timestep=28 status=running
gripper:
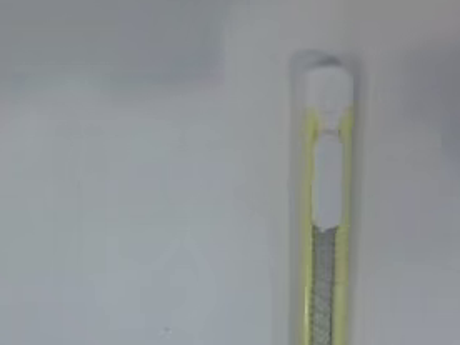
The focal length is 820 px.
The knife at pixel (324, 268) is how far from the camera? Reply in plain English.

It's about 0.252 m away.

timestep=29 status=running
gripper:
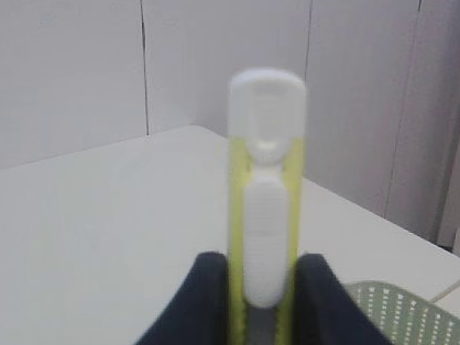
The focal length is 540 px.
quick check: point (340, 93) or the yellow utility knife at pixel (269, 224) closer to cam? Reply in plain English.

the yellow utility knife at pixel (269, 224)

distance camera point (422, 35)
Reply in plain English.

Approximately 1.421 m.

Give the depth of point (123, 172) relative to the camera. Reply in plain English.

Point (123, 172) sits about 0.873 m away.

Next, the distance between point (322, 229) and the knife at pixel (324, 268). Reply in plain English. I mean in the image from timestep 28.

Estimated: 0.013 m.

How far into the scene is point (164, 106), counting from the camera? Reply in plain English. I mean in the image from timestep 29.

It's 1.017 m away.

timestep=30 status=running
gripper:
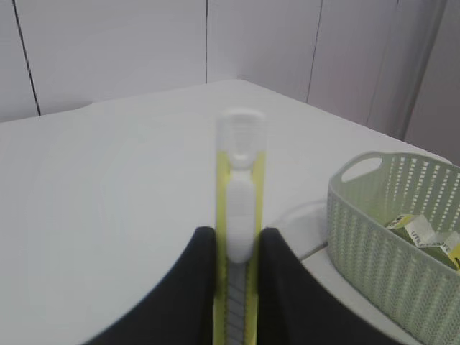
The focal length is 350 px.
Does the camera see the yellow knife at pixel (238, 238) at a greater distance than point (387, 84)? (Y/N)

N

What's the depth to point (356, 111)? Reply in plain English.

It's 1.412 m away.

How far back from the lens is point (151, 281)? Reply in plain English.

Estimated at 0.351 m.

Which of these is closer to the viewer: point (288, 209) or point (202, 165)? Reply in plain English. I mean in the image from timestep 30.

Closer: point (288, 209)

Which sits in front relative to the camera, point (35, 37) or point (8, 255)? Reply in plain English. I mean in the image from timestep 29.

Point (8, 255), I think.

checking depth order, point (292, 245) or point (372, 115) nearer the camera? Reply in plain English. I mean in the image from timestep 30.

It's point (292, 245).

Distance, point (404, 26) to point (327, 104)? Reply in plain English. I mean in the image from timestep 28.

Looks like 0.034 m.

